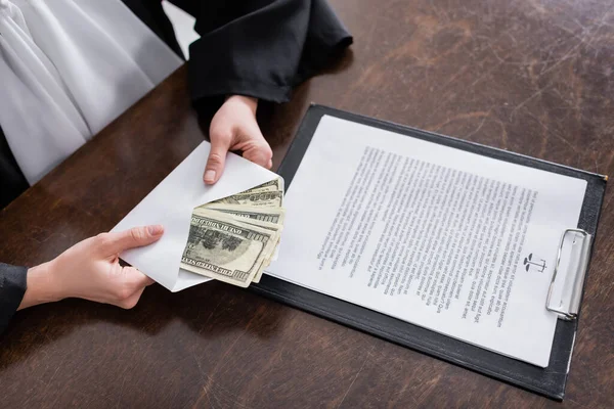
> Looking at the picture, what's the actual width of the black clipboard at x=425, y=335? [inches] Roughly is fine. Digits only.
8
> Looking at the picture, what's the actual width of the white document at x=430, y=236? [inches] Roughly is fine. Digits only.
7
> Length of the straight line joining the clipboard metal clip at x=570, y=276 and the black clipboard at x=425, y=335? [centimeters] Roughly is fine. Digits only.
15
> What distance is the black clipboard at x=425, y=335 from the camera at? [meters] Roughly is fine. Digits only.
0.77
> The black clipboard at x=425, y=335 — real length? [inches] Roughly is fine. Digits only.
12
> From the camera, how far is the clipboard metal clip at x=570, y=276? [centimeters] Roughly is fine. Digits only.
79
